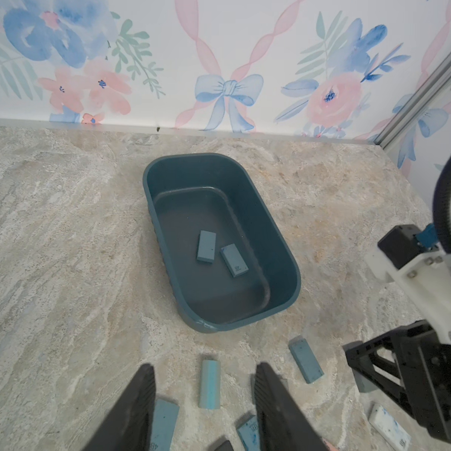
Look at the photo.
[request] With x increasing to the right across the image, is the x-coordinate of the teal-blue rectangular eraser at 303,354 greater than that of the white eraser at 383,421?
A. yes
B. no
[reply] B
[request] If y increases upward from the bottom of the image, is the y of the white eraser at 383,421 minus the y of the dark grey eraser at 207,238 negative or positive?
A. negative
B. positive
[reply] A
[request] Which side edge of the image does the dark grey eraser at 207,238 fail to be nearer to than the teal-blue rectangular eraser at 303,354, left or right?
A. right
B. left
[reply] A
[request] Counting pixel columns from the left edge, does the white eraser at 383,421 come after the middle column?
A. no
B. yes
[reply] B
